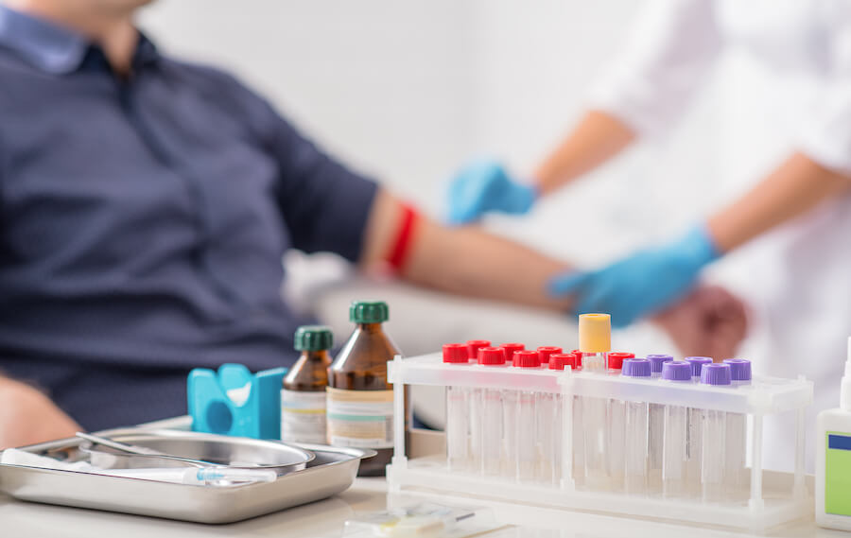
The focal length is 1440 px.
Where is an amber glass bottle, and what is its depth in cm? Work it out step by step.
Pixel: (364, 390)
Edge pixels: (362, 475), (364, 303)
Size in the image = sqrt((364 - 362)**2 + (475 - 303)**2) = 172 px
Physical size ~ 10.8 cm
Depth = focal length * physical size / size in the image = 1440 * 10.8 / 172 = 90.4 cm
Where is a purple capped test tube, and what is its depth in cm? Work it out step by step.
Pixel: (713, 437)
Edge pixels: (711, 501), (716, 363)
Size in the image = sqrt((716 - 711)**2 + (501 - 363)**2) = 138 px
Physical size ~ 7.7 cm
Depth = focal length * physical size / size in the image = 1440 * 7.7 / 138 = 80.3 cm
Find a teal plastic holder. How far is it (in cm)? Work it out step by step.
Pixel: (236, 401)
Edge pixels: (188, 396), (280, 406)
Size in the image = sqrt((280 - 188)**2 + (406 - 396)**2) = 93 px
Physical size ~ 6.3 cm
Depth = focal length * physical size / size in the image = 1440 * 6.3 / 93 = 97.5 cm
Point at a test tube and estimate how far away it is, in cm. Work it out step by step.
Pixel: (596, 405)
Edge pixels: (594, 314), (596, 490)
Size in the image = sqrt((596 - 594)**2 + (490 - 314)**2) = 176 px
Physical size ~ 10.1 cm
Depth = focal length * physical size / size in the image = 1440 * 10.1 / 176 = 82.6 cm
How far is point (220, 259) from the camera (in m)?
1.452
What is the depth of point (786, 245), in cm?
147.0
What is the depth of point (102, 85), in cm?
142.4
